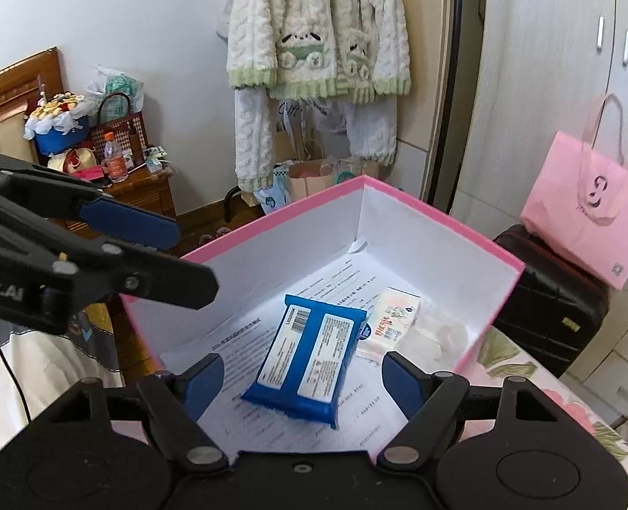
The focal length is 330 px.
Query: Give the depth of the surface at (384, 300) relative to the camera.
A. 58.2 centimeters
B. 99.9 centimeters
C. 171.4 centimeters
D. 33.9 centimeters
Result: D
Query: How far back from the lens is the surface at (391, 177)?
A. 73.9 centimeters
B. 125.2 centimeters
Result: B
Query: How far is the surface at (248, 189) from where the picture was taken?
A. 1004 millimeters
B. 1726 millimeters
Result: A
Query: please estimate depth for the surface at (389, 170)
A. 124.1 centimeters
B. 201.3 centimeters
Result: A
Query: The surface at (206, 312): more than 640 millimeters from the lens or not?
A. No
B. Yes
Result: A
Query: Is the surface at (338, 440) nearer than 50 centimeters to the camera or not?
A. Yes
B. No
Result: A
